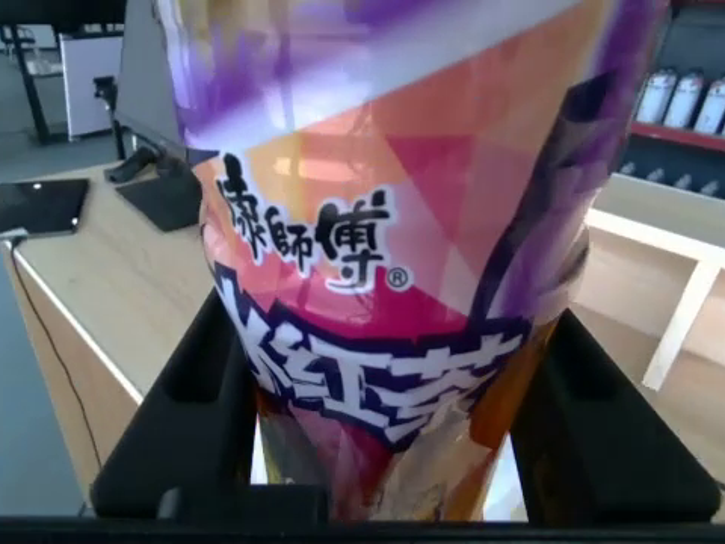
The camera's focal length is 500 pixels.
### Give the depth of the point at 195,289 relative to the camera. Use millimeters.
640 mm.

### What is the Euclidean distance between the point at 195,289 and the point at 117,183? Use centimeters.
44.3 cm.

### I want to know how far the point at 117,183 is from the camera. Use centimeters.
94.1 cm.

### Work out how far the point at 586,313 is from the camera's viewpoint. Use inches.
21.9 in.

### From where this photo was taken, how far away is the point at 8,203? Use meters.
0.855 m.

